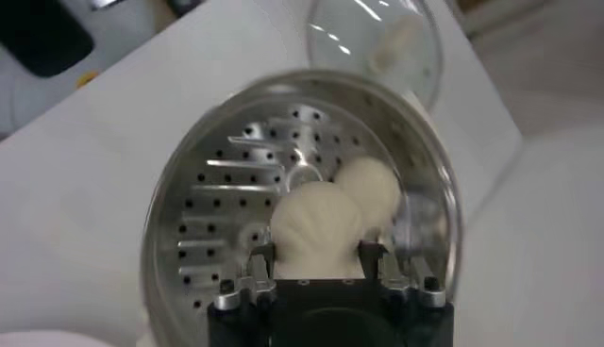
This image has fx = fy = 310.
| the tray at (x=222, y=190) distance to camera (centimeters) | 29.3 |
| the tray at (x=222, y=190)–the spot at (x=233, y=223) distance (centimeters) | 3.4 |
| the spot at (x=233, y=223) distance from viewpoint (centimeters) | 29.7 |
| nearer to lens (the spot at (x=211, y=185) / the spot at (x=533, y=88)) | spot at (x=211, y=185) |
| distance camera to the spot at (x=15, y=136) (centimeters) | 34.8 |
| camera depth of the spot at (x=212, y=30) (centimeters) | 43.9 |
